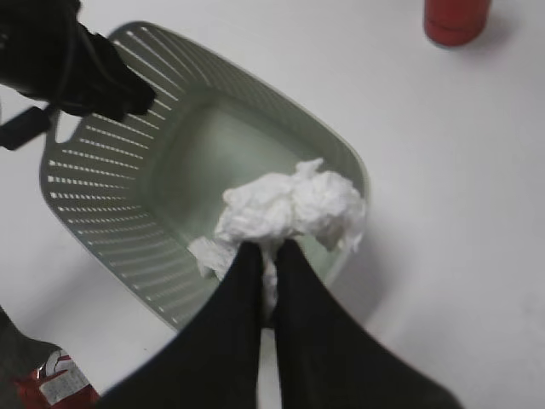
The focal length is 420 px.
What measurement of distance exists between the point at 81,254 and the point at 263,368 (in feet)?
0.716

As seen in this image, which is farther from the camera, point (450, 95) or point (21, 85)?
point (450, 95)

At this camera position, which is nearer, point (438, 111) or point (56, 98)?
point (56, 98)

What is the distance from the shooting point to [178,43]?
0.316m

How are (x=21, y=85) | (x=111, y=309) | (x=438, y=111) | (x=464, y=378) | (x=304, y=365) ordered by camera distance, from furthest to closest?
(x=111, y=309)
(x=438, y=111)
(x=464, y=378)
(x=21, y=85)
(x=304, y=365)

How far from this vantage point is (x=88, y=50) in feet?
0.826

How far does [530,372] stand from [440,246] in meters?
0.100

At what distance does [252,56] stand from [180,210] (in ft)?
0.551

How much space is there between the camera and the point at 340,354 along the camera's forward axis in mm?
68

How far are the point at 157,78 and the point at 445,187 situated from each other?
0.252 meters

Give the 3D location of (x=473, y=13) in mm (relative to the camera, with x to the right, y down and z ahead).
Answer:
(151, -134, 320)

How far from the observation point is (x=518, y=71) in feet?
1.108

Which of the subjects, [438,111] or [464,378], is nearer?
[464,378]

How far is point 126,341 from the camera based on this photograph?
15.03 inches

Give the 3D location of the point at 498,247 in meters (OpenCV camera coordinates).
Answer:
(0.165, 0.043, 0.310)

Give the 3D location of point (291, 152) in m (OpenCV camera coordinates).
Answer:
(0.015, -0.033, 0.368)

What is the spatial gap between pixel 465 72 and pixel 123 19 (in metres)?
0.373

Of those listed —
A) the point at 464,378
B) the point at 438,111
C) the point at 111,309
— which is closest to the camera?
the point at 464,378

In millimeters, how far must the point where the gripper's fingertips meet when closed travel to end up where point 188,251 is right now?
267

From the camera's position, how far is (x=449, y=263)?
0.317 m

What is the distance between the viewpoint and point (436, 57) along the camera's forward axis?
14.19 inches

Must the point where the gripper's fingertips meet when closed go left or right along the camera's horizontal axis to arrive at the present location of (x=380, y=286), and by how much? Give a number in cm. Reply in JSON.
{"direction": "right", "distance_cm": 8.4}

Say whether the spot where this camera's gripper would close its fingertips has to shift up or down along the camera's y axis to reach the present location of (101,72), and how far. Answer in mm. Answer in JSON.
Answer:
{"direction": "up", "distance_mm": 99}

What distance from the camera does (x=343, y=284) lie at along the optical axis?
0.335 metres

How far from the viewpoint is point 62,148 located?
1.074 ft

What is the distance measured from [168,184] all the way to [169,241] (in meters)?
0.056

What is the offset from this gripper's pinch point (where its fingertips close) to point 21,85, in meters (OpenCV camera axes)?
(-0.140, -0.083, 0.115)
